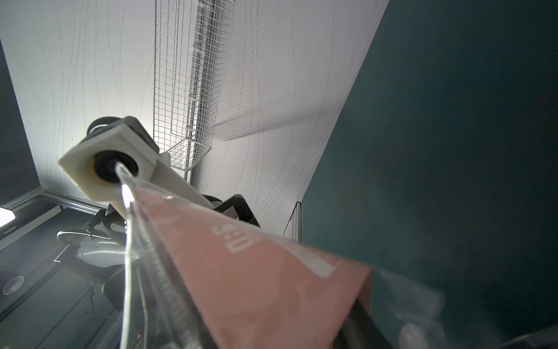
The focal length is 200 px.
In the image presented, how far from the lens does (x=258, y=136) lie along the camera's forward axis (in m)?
0.570

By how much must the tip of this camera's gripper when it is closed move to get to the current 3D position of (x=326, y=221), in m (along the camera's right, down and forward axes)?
(0.083, 0.036, 0.279)

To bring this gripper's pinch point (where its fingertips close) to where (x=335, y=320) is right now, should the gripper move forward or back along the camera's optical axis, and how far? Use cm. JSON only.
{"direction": "back", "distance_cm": 4.0}

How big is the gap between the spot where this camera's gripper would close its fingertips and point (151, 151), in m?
0.106

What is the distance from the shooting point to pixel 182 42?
1.516 feet

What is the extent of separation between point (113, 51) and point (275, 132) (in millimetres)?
459

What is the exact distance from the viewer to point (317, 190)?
19.46 inches

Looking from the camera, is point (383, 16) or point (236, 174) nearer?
point (383, 16)

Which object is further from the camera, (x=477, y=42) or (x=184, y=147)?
(x=184, y=147)

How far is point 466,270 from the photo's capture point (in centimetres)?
12.7

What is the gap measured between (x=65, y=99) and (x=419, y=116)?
87.0cm

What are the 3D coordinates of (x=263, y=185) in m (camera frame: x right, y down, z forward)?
(-0.058, 0.039, 0.637)

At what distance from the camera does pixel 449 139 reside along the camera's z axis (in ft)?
0.553

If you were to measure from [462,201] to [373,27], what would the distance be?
1.426 ft

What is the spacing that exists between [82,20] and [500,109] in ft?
2.588

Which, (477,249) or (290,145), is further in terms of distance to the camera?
(290,145)

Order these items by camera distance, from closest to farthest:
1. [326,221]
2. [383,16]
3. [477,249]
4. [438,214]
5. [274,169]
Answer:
[477,249], [438,214], [326,221], [383,16], [274,169]

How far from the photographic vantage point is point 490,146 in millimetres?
135

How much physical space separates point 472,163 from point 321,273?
6.05 inches

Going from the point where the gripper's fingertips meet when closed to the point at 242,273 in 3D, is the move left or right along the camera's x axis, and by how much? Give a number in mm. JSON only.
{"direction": "left", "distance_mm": 18}

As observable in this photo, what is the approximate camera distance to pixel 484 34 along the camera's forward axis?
16.7cm

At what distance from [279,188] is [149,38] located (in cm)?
50.4

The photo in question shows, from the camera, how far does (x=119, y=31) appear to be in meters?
0.482

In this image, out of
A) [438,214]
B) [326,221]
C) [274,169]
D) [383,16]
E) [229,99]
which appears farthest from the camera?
[274,169]

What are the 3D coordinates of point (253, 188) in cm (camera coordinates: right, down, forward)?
(-9.0, 4.9, 64.5)

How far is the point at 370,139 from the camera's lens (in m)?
0.303

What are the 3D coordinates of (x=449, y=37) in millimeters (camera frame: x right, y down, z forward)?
(177, -132, 204)
